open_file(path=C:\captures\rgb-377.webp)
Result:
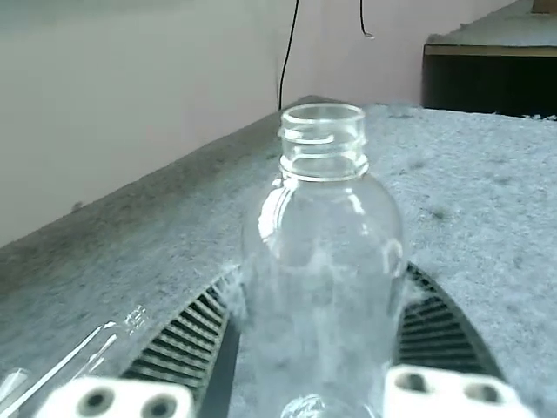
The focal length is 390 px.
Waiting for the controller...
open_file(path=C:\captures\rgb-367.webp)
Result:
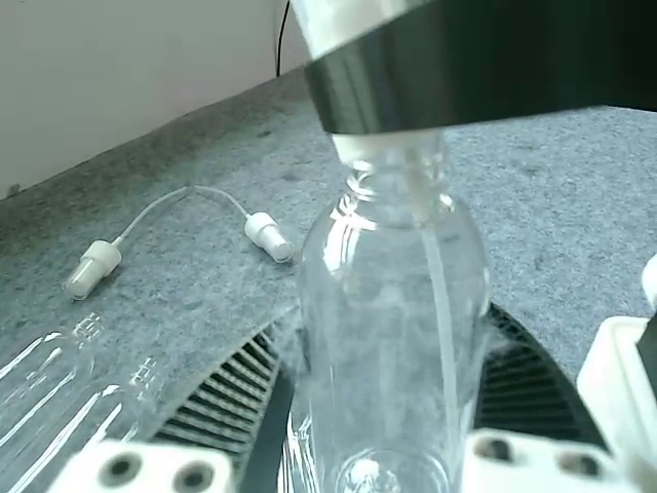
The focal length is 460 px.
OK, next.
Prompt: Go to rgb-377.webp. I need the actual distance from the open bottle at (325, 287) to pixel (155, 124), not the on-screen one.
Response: 479 mm

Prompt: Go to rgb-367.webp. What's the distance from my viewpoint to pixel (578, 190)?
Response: 393 mm

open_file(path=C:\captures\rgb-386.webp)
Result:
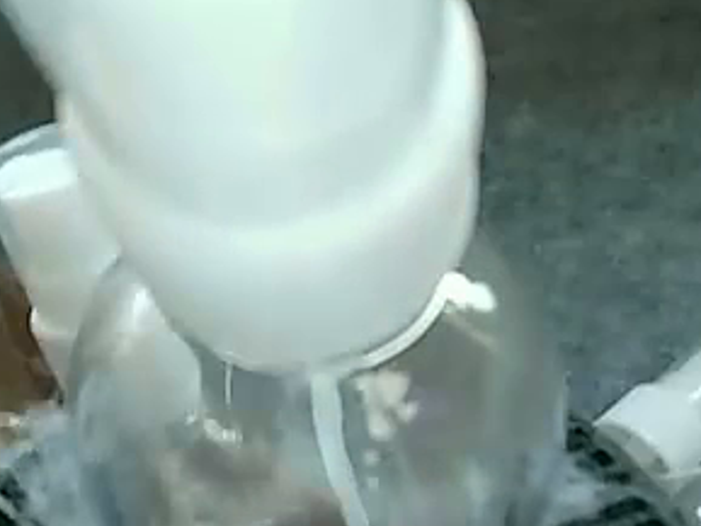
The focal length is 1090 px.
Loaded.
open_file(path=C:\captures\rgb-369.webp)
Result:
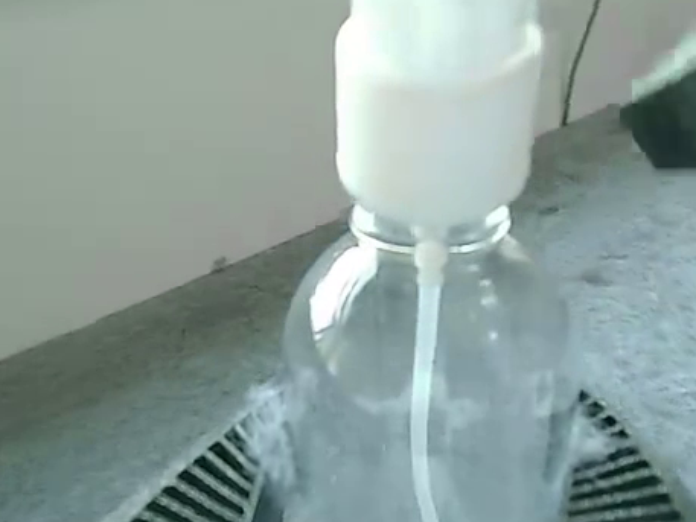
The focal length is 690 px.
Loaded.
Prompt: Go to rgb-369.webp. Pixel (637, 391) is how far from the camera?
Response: 326 mm

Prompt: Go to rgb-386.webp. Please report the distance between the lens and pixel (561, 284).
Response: 305 mm

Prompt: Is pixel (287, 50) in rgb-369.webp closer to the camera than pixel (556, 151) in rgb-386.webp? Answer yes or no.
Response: No

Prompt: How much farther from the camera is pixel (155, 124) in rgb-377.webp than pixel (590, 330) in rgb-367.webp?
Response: 261 mm

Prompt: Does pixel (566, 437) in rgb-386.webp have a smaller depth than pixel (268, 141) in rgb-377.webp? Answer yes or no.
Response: Yes

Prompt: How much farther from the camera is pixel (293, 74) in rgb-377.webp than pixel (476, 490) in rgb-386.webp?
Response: 608 mm

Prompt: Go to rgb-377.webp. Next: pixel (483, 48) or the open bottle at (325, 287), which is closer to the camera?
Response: The open bottle at (325, 287)

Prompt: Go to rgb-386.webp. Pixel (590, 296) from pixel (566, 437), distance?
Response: 192 mm

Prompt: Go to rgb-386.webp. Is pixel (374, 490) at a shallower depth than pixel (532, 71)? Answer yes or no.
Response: Yes

